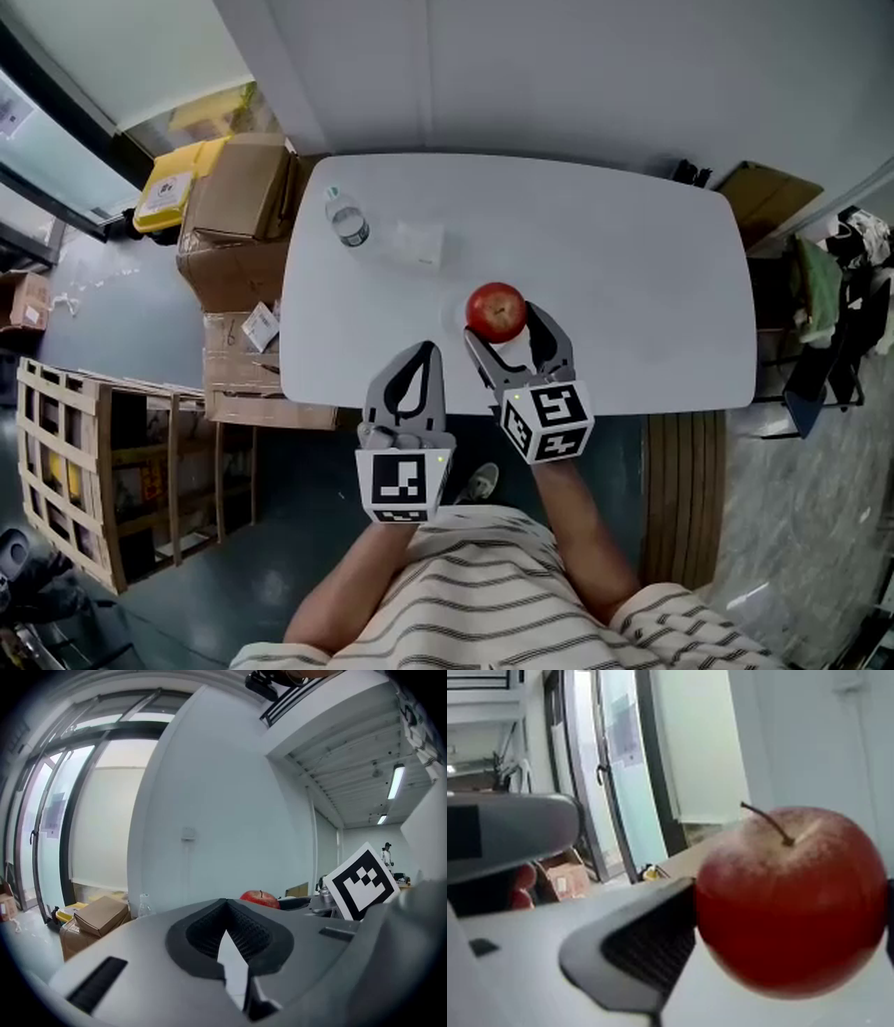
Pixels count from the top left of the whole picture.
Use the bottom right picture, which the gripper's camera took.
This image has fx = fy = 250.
If you stretched a string from pixel x=702, y=950 straight to pixel x=844, y=867, how long would it be? In centimeters, please.
roughly 49cm
I'm wondering how far pixel x=587, y=888 is from pixel x=663, y=712. In centimeters, please.
roughly 210cm
What's the range from the camera to pixel x=702, y=950? In centimeters, please.
roughly 52cm
